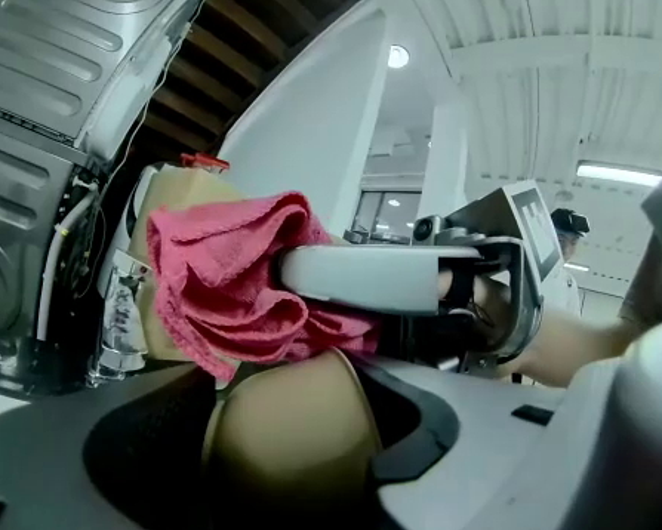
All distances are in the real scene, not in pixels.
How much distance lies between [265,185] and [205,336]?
126.1 centimetres

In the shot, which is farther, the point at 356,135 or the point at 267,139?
the point at 267,139

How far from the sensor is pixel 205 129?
59.35 inches

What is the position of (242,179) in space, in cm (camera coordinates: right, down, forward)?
(-61.2, -60.2, 141.1)

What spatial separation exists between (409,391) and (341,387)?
0.034 meters

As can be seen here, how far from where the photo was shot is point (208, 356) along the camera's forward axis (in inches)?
2.84

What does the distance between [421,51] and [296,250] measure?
6.106 ft

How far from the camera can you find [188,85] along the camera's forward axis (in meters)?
1.117

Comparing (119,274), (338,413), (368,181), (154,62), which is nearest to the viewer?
(338,413)

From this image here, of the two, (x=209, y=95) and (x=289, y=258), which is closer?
(x=289, y=258)

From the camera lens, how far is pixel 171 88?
113.2 cm

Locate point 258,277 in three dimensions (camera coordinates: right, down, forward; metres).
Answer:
(-0.031, 0.006, 0.093)

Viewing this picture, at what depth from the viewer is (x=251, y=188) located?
4.242ft

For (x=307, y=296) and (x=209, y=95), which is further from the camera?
(x=209, y=95)

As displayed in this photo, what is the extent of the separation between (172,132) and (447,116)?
2340mm

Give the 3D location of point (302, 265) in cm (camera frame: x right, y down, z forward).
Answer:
(-1.2, 0.0, 9.6)

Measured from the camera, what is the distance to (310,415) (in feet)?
0.294

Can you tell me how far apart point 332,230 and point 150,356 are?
0.706 m

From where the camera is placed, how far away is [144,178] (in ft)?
2.861

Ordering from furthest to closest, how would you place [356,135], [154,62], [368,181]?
[368,181], [356,135], [154,62]

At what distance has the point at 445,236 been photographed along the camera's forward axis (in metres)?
0.148

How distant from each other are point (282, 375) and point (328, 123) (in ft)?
3.836

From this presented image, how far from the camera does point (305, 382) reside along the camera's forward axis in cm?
10.1
